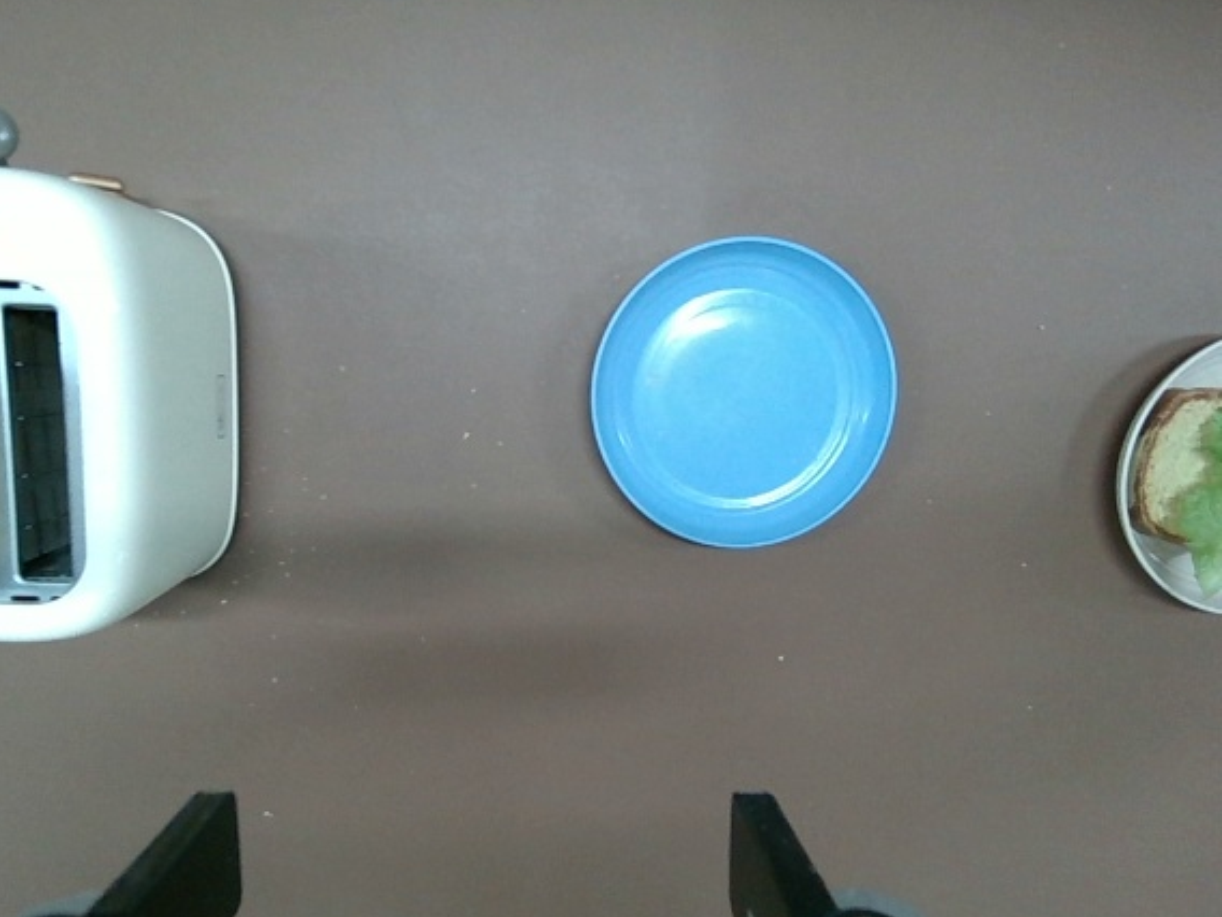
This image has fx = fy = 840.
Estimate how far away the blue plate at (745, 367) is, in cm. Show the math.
Actual size ≈ 19.9 cm
Edge pixels: (744, 237), (744, 545)
Size in pixels = 545 − 237 = 308 px
Distance = focal length × actual size / size in pixels = 840 × 19.9 / 308 = 54.3 cm
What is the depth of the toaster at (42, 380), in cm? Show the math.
Actual size ≈ 21.6 cm
Edge pixels: (34, 171), (52, 638)
Size in pixels = √((52 − 34)² + (638 − 171)²) = 467 px
Distance = focal length × actual size / size in pixels = 840 × 21.6 / 467 = 38.9 cm
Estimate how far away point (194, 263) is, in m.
0.466
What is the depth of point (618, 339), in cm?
53.4
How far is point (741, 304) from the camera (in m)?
0.541
